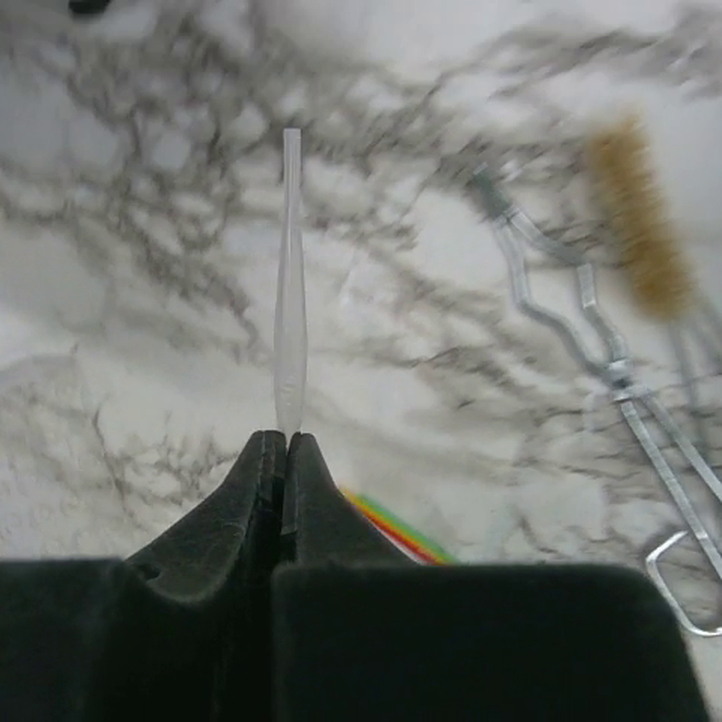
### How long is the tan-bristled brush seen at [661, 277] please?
0.094m.

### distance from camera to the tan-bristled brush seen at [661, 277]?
0.288m.

